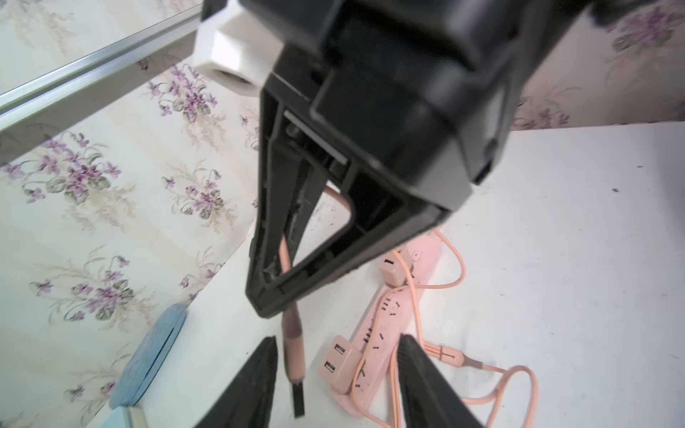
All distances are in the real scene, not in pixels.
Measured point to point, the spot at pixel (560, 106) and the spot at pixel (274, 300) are 25.4 in apart.
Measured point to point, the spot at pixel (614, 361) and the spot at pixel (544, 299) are 2.6 in apart.
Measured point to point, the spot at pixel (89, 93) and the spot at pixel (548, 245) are 28.5 in apart.
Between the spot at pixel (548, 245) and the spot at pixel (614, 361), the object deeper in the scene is the spot at pixel (548, 245).
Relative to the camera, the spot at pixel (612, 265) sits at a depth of 10.6 in.
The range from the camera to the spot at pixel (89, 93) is 15.6 in.
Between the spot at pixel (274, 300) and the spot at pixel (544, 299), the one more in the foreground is the spot at pixel (274, 300).
